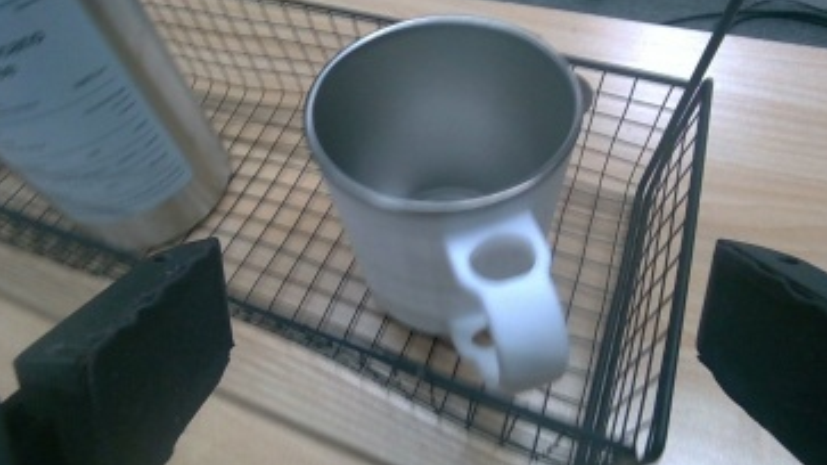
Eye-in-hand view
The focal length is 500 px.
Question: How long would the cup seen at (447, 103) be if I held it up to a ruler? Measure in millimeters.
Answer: Somewhere around 121 mm.

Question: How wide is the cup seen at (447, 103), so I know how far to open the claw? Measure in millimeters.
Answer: 67 mm or so.

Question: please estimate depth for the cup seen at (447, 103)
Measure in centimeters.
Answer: Estimated at 20.8 cm.

